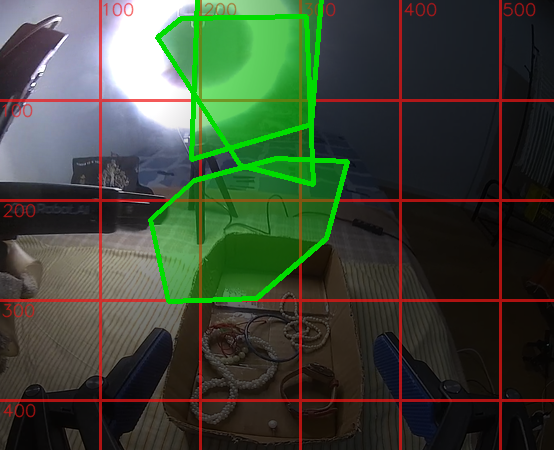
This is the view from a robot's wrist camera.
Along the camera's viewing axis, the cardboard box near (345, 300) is 28cm out.
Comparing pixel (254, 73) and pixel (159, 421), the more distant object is pixel (254, 73).
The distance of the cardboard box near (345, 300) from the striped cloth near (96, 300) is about 36cm.
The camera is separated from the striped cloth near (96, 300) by 30cm.
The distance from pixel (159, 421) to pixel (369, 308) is 31cm.
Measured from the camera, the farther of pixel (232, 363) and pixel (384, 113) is pixel (384, 113).
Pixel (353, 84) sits 141cm from the camera.
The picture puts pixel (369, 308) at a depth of 33cm.
